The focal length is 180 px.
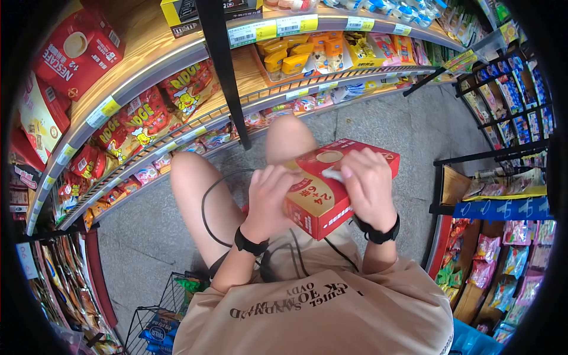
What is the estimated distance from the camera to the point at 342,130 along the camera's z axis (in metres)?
0.95

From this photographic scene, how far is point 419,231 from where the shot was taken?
3.362 ft

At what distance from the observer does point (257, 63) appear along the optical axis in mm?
508

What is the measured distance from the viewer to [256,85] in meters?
0.51

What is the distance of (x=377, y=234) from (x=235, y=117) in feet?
1.39

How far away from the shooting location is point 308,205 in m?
0.23

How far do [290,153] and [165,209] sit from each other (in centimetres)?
77.6

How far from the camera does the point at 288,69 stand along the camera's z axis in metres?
0.42

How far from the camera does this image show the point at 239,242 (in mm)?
294

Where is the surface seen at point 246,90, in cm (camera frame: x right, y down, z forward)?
(-12.1, -26.2, 51.3)

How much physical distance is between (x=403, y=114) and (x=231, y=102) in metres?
1.22

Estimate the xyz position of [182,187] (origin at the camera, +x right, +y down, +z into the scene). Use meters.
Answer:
(-0.225, 0.026, 0.353)

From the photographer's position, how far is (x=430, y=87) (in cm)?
118.3

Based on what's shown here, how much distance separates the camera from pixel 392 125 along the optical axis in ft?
3.36

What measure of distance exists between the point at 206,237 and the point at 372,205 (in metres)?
0.33

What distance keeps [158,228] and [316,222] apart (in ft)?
3.04

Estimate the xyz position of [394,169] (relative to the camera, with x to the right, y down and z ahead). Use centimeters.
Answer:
(21.6, -1.2, 31.2)
